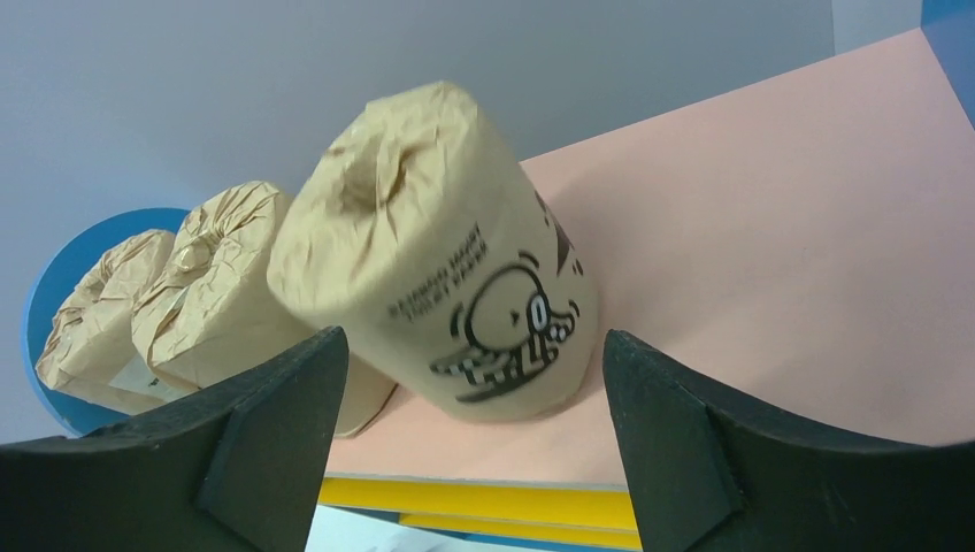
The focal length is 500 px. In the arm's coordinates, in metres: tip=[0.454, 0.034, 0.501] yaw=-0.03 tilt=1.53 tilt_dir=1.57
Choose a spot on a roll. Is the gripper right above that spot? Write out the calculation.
Roll: at (424, 258)
Spot straight below the gripper: (593, 429)
Error right in the picture: about -0.012 m
Error up in the picture: about 0.028 m
Picture right, in the arm's axes = (cos(yaw), sin(yaw)) = (cos(-0.03), sin(-0.03)) = (1.000, -0.030)
Picture up, in the arm's axes = (-sin(yaw), cos(yaw)) = (0.030, 1.000)
Move = error right * picture right + error up * picture up = -0.012 * (1.000, -0.030) + 0.028 * (0.030, 1.000) = (-0.011, 0.028) m
New position = tip + move = (0.454, 0.034) + (-0.011, 0.028) = (0.443, 0.062) m
Length of the move = sqrt((-0.011)^2 + 0.028^2) = 0.030 m
Lined up (within 0.02 m)? 0.030 >= 0.02, so no
